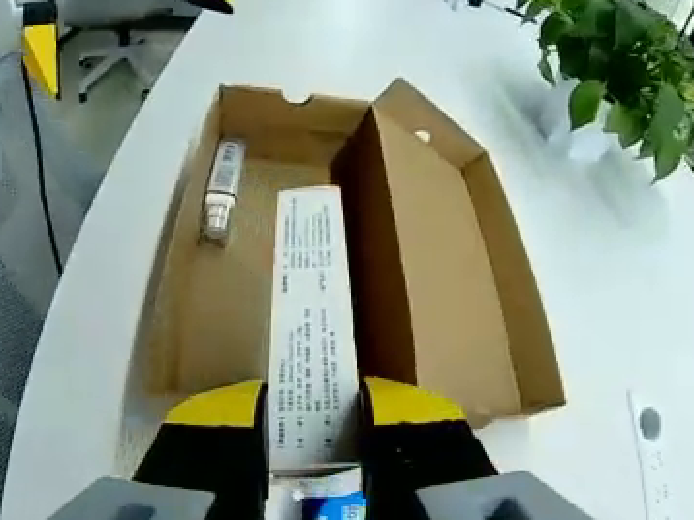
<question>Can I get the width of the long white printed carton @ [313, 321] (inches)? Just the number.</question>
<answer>1.1</answer>
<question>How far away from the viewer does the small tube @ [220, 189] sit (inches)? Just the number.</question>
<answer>14.3</answer>
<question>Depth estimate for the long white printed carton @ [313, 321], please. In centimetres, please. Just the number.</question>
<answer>13.1</answer>
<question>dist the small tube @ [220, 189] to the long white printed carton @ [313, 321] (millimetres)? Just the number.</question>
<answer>254</answer>
